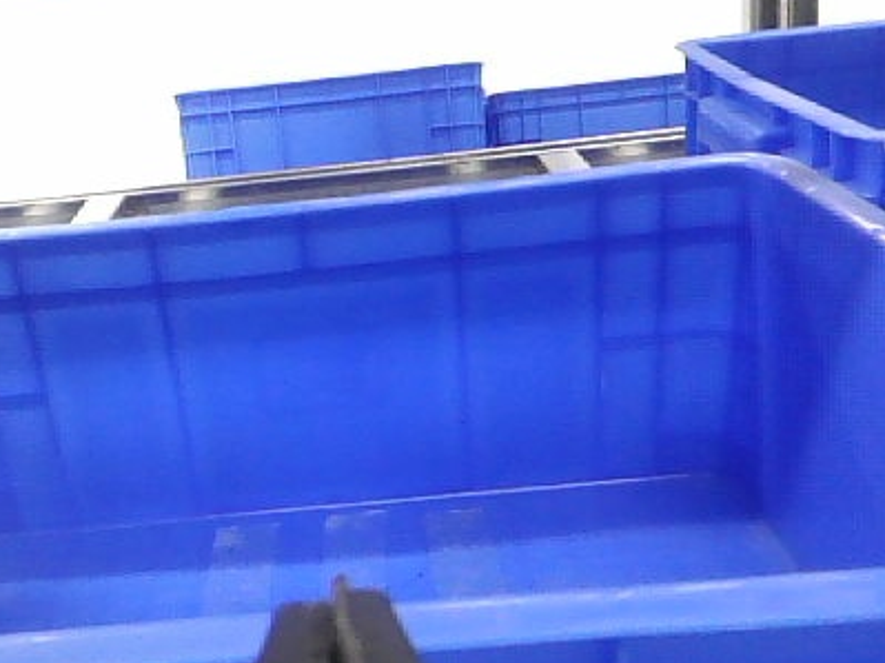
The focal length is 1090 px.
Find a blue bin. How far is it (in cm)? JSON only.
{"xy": [411, 111], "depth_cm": 156.8}
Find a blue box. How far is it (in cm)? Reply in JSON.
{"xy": [795, 116], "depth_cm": 59.0}
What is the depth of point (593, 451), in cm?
54.3
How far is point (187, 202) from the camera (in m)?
1.190
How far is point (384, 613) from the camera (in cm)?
10.8
